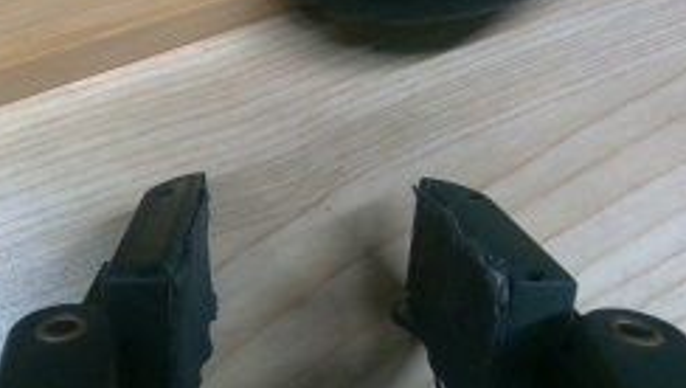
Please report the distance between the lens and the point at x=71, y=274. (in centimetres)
About 10.3 cm.
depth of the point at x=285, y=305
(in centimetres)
Maybe 10.7 cm.
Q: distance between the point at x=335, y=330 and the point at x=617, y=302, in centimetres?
About 5.3 cm.
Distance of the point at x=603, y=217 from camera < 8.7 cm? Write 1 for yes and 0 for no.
0
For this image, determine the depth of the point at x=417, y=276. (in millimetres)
I'd estimate 93 mm.
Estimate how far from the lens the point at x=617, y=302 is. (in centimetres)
Roughly 11.9 cm from the viewpoint.
